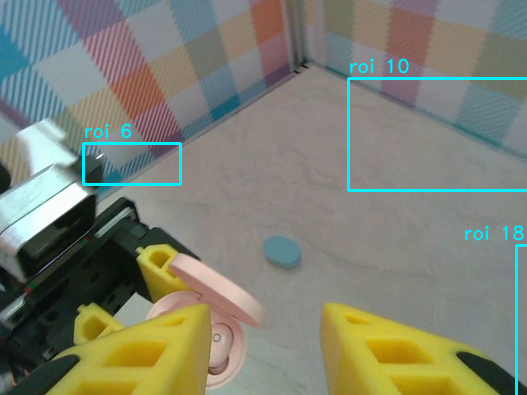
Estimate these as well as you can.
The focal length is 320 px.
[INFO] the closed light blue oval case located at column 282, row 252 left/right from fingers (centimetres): 3.2 right
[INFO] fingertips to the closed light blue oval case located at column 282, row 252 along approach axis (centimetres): 33.2
